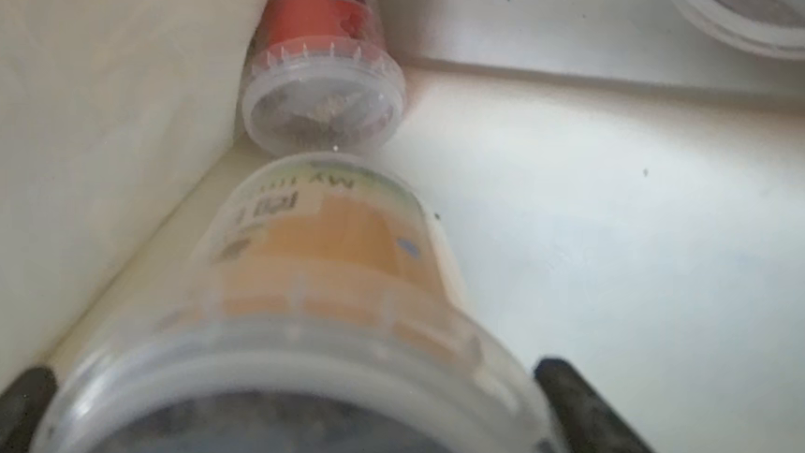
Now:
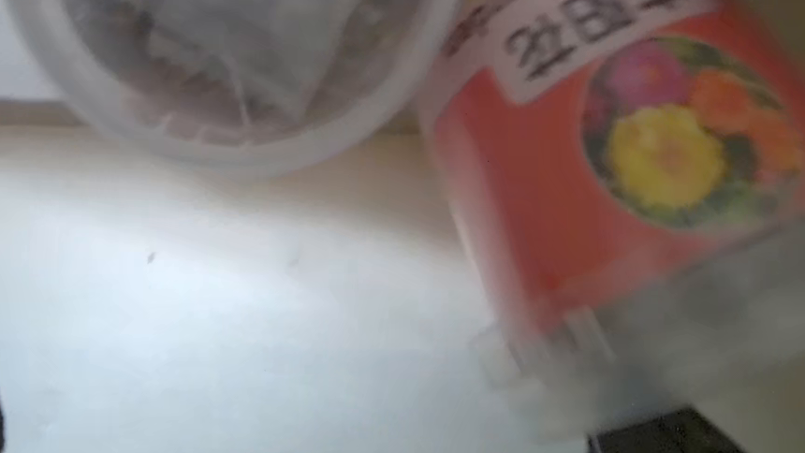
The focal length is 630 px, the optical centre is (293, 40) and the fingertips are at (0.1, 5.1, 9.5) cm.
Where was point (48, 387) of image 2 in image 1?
[556, 245]
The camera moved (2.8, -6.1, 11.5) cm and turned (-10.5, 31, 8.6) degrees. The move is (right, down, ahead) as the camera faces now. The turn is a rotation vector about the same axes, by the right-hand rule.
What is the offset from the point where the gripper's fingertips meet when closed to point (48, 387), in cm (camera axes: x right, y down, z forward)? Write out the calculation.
Same point in image 1: (556, 245)
Lens distortion: small
With the camera's turn undone = (556, 245) rotated by (10.5, -31, -8.6) degrees = (214, 99)
Parallax in y = 99 - 387 = -288 px
Pixels from centre = 99 - 40 = 59 px
Depth = (focal length × move down - pixels from centre × move ahead) / parallax = (630 × (-6.1) - 59 × 11.5) / (-288) = (-3843 - 678.5) / (-288) = -4521.5 / (-288) = 15.7 cm
Right of the camera ≈ -6.1 cm
Down from the camera ≈ 8.1 cm
From the fingertips = (right, down, depth) - fingertips = (-6.1, 8.1, 15.7) - (0.1, 5.1, 9.5) = (-6.2, 3.0, 6.2) cm
Between the fingers? no
